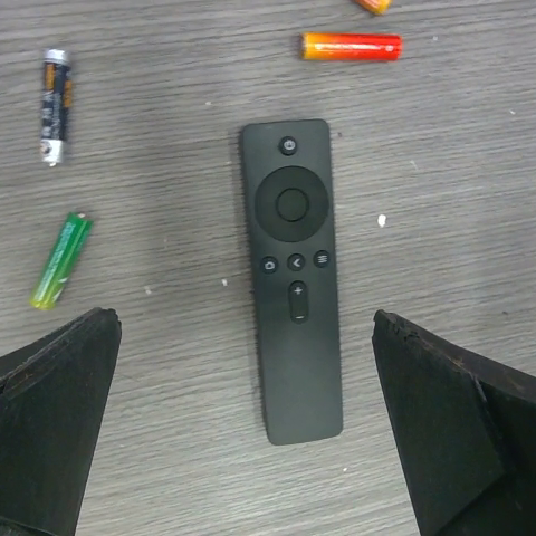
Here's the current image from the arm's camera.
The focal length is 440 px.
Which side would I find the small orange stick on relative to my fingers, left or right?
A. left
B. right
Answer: B
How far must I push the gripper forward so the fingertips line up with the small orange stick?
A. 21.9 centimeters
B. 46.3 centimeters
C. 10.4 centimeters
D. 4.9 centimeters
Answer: C
